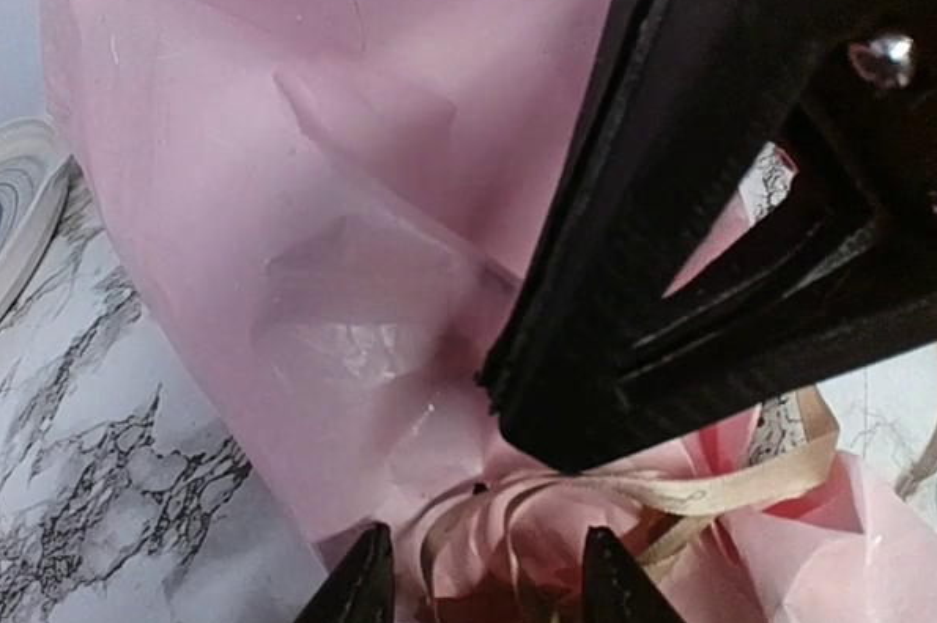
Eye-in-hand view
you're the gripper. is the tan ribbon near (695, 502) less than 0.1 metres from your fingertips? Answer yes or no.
Yes.
